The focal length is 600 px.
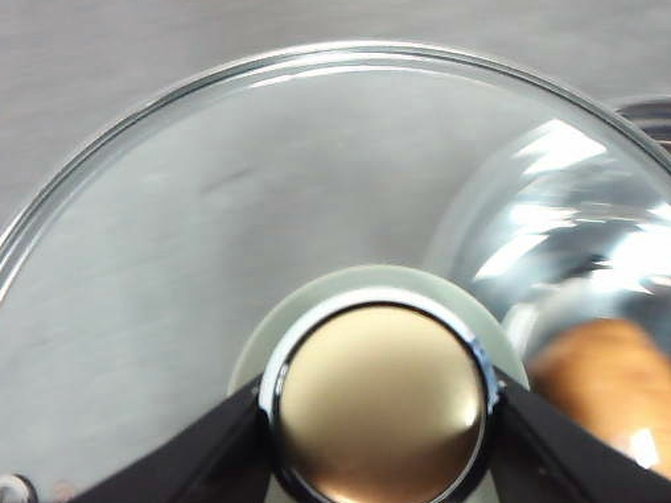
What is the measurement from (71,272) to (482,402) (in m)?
0.370

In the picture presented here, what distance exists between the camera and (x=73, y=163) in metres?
0.178

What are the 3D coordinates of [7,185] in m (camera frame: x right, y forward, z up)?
(-0.229, 0.442, 0.046)

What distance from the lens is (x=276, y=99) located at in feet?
1.347

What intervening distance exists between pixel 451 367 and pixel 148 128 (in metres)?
0.122

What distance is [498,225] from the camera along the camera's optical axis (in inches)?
9.72

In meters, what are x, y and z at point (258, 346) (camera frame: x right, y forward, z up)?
(-0.016, 0.124, -0.020)

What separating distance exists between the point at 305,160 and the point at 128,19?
7.62 inches

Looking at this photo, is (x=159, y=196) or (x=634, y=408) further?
(x=159, y=196)

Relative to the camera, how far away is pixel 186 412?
37.6cm

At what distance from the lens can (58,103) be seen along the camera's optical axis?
465 mm

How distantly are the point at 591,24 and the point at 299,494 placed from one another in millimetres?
471

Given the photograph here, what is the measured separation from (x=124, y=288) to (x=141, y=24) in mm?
218

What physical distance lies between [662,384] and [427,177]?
216 mm

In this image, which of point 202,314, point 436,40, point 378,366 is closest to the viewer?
point 378,366

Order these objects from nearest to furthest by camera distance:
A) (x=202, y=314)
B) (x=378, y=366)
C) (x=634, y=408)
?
(x=378, y=366) → (x=634, y=408) → (x=202, y=314)

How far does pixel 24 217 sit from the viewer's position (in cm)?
17.5

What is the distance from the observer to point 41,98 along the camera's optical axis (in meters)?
0.467

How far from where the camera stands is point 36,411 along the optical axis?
380 millimetres

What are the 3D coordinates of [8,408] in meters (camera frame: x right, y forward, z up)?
(-0.199, 0.381, -0.096)

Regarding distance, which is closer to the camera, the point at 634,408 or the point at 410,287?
the point at 410,287

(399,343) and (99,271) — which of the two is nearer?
(399,343)

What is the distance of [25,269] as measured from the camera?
178 millimetres
